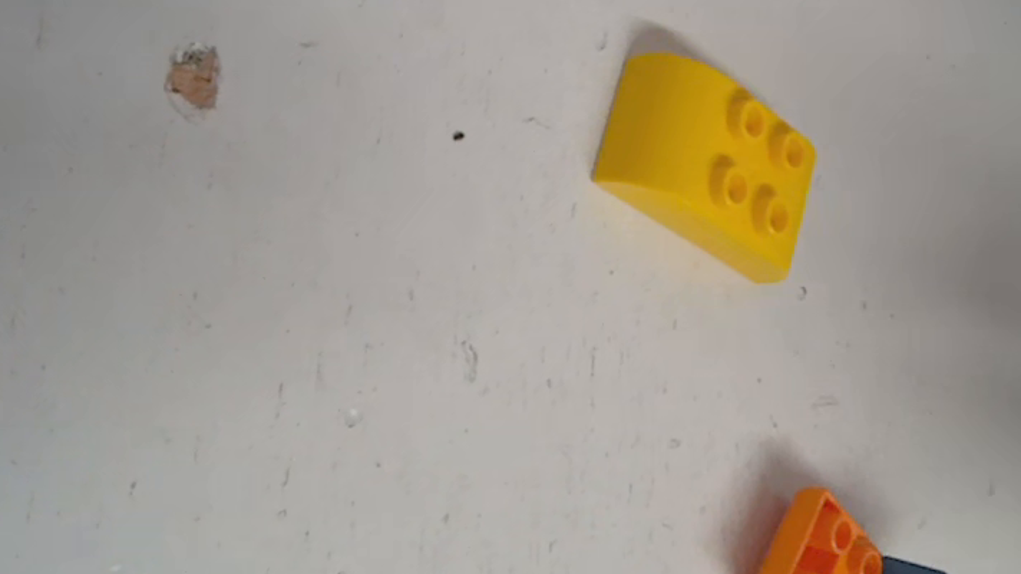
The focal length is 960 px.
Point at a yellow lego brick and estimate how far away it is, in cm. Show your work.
Pixel: (701, 164)
Endpoints: (613, 99), (801, 216)
Apparent span = √((801 − 613)² + (216 − 99)²) = 221 px
True span ≈ 5.7 cm
Depth = focal length × true span ÷ apparent span = 960 × 5.7 ÷ 221 = 24.8 cm
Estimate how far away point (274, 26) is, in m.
0.19
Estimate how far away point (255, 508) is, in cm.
18.4
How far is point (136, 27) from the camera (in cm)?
17.2
